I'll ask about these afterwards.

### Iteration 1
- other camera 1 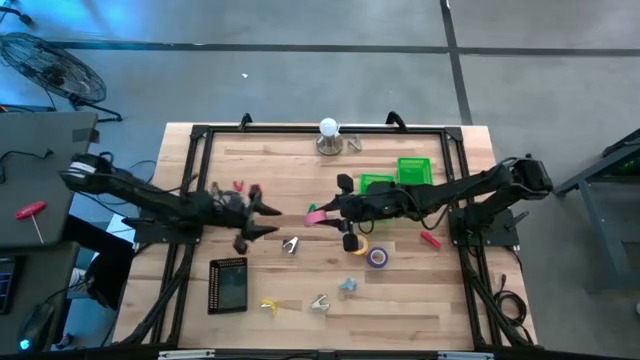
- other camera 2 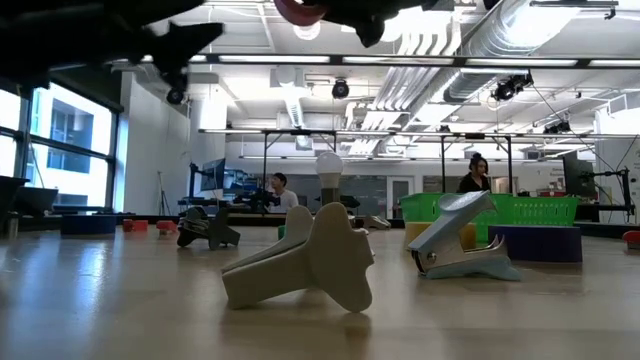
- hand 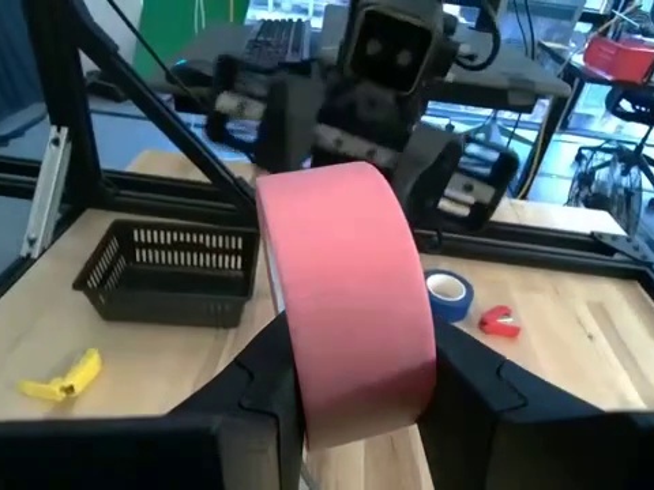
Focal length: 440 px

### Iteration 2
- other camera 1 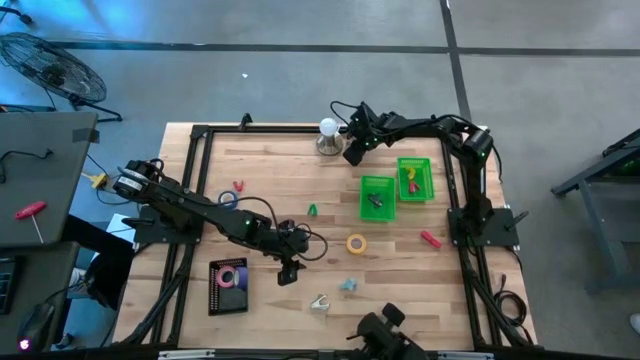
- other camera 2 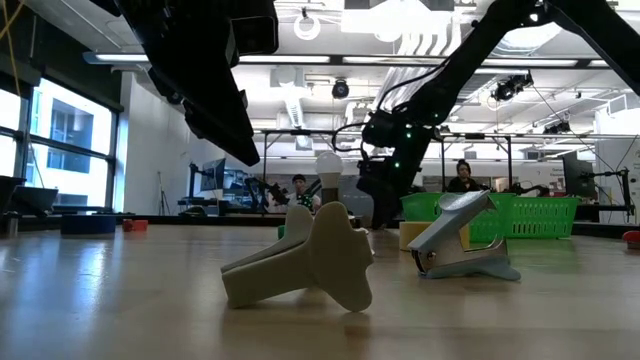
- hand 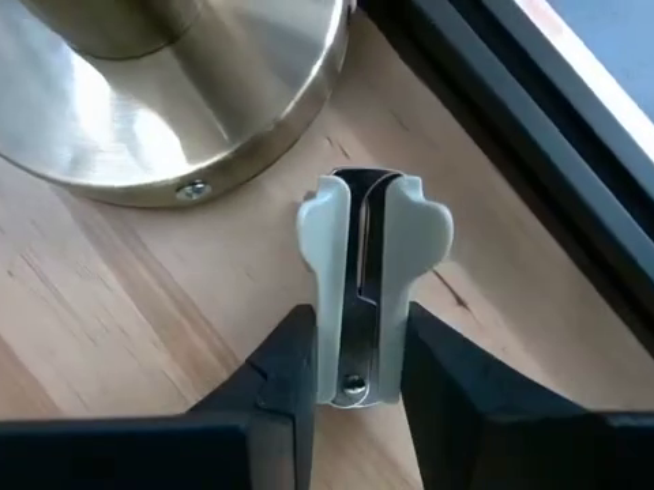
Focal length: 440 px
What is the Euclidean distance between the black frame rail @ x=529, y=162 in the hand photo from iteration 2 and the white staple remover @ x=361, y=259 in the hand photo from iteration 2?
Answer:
About 4.4 cm.
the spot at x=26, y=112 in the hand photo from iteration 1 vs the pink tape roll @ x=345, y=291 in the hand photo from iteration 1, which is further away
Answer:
The spot at x=26, y=112 in the hand photo from iteration 1 is the farther one.
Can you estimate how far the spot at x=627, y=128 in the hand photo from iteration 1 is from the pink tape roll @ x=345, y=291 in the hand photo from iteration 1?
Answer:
Straight line: 370.5 cm.
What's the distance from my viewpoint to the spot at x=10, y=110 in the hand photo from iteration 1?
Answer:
Close to 263.9 cm.
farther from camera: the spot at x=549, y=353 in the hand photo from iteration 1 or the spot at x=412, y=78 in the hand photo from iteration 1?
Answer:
The spot at x=549, y=353 in the hand photo from iteration 1 is farther.
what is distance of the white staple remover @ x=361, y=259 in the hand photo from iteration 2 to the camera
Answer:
Maybe 9.1 cm.
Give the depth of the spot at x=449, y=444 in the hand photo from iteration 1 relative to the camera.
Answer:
Close to 7.5 cm.
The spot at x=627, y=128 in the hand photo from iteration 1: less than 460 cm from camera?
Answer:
yes
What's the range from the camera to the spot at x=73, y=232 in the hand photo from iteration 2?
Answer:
Its depth is about 10.0 cm.
